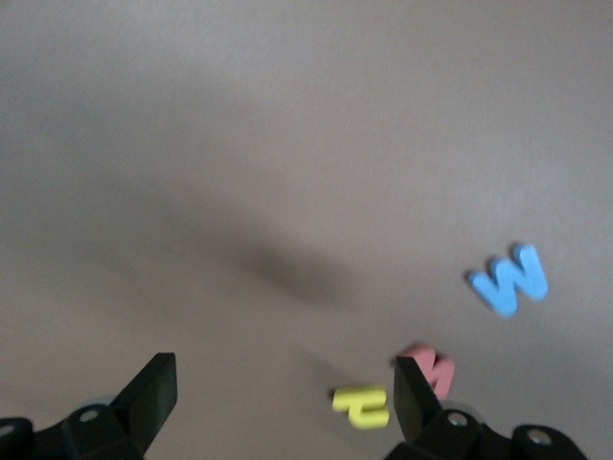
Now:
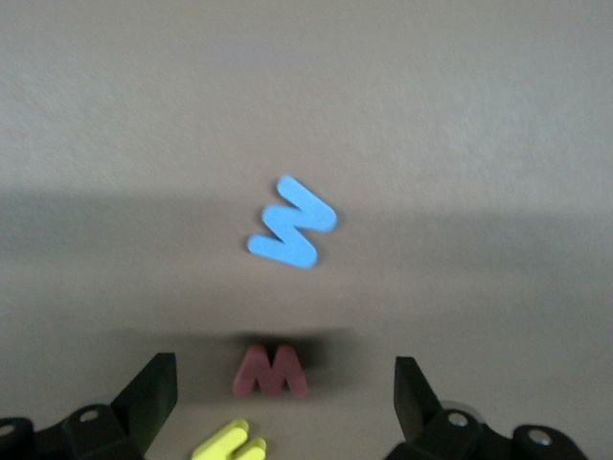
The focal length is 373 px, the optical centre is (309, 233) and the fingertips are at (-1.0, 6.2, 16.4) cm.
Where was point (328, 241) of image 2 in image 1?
[530, 304]
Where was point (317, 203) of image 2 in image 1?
[539, 275]
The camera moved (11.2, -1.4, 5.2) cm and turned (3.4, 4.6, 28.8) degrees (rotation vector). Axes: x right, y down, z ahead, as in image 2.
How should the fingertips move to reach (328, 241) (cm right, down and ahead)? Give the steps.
Same point in image 1: (530, 304)
Lens distortion: small
Corrected for the turn = (530, 304) rotated by (-3.4, -4.6, -28.8) degrees = (505, 218)
Shift in x = 505 − 328 = 177 px
Pixels from centre = 505 − 309 = 196 px
Depth = (focal length × move right − pixels from centre × move ahead) / shift = (373 × 11.2 − 196 × 5.2) / 177 = (4177.6 − 1019.2) / 177 = 3158.4 / 177 = 17.8 cm
Right of the camera = (x − centre x) × depth / focal length = (328 − 309) × 17.8 / 373 = 0.9 cm
Down from the camera = (y − centre y) × depth / focal length = (241 − 233) × 17.8 / 373 = 0.4 cm
From the fingertips = (right, down, depth) − fingertips = (0.9, 0.4, 17.8) − (-1.0, 6.2, 16.4) = (1.9, -5.8, 1.4) cm
Between the fingers? no
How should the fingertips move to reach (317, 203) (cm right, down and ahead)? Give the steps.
Same point in image 1: (539, 275)
Lens distortion: small
Corrected for the turn = (539, 275) rotated by (-3.4, -4.6, -28.8) degrees = (498, 190)
Shift in x = 498 − 317 = 181 px
Pixels from centre = 498 − 309 = 189 px
Depth = (focal length × move right − pixels from centre × move ahead) / shift = (373 × 11.2 − 189 × 5.2) / 181 = (4177.6 − 982.8) / 181 = 3194.8 / 181 = 17.7 cm
Right of the camera = (x − centre x) × depth / focal length = (317 − 309) × 17.7 / 373 = 0.4 cm
Down from the camera = (y − centre y) × depth / focal length = (203 − 233) × 17.7 / 373 = -1.4 cm
From the fingertips = (right, down, depth) − fingertips = (0.4, -1.4, 17.7) − (-1.0, 6.2, 16.4) = (1.4, -7.6, 1.3) cm
Between the fingers? no
